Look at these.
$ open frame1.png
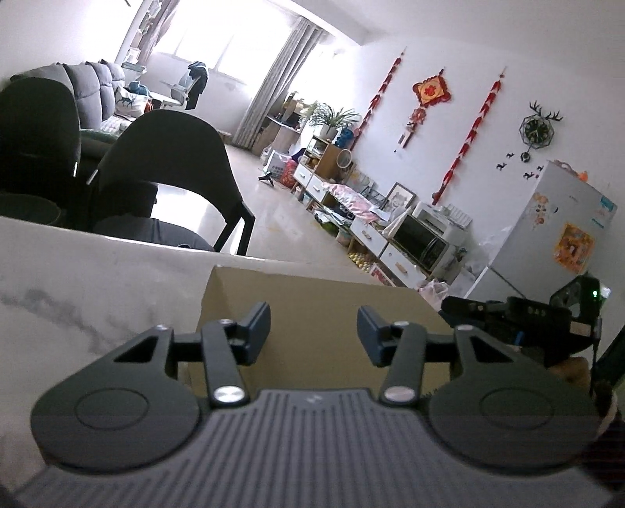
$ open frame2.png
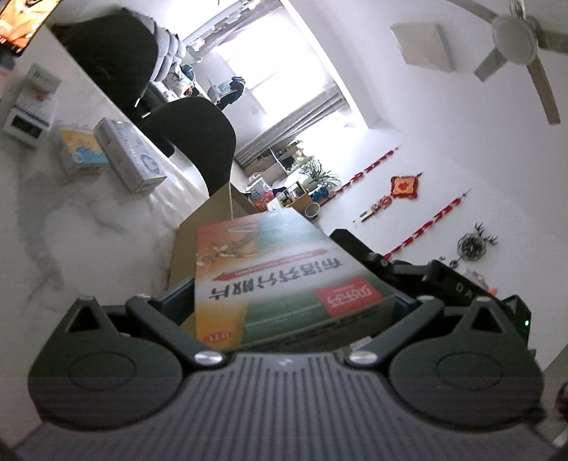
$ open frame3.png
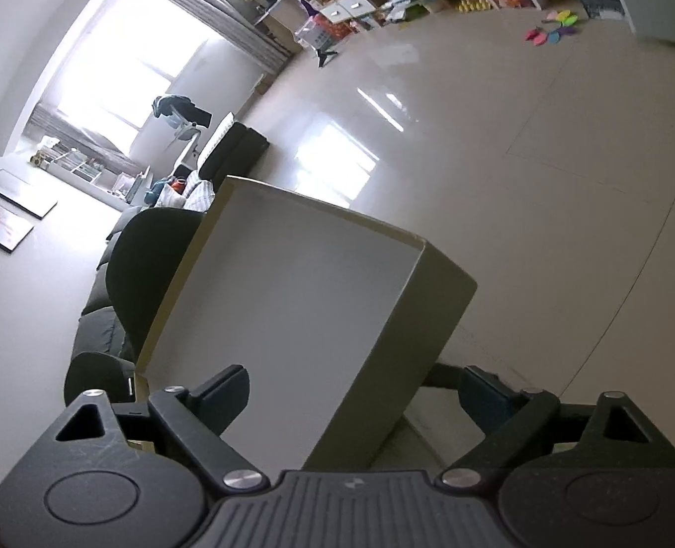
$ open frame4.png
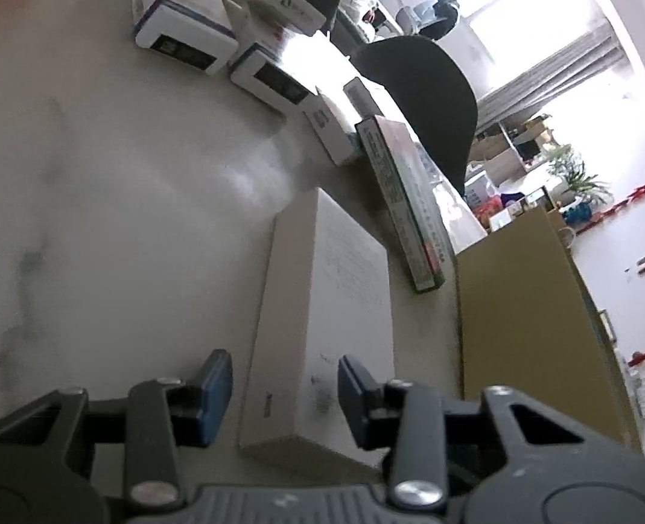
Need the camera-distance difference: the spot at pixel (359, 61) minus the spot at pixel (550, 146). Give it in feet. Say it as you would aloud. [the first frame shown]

Six feet

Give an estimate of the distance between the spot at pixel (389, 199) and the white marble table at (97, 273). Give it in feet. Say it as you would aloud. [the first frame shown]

Eight feet

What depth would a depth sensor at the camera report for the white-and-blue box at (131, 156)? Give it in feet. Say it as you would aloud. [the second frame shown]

One foot

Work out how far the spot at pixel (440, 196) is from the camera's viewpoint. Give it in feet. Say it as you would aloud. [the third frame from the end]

Eight feet

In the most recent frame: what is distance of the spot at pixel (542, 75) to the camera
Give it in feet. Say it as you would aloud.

Thirteen feet

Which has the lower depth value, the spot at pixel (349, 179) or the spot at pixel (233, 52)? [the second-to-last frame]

The spot at pixel (349, 179)

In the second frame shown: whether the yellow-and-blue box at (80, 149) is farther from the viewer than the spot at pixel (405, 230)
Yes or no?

No

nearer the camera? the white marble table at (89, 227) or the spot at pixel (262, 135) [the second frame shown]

The white marble table at (89, 227)

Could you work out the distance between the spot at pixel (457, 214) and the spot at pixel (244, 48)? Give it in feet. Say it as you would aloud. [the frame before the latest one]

Thirteen feet

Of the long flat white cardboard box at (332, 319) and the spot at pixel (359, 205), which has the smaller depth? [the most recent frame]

The long flat white cardboard box at (332, 319)

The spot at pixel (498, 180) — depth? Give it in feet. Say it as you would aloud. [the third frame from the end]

Six feet

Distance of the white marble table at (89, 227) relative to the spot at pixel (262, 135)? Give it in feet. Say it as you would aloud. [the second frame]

Sixteen feet

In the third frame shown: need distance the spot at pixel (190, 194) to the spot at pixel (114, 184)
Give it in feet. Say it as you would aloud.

Six feet

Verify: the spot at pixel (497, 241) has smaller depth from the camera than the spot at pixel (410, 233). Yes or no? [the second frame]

Yes

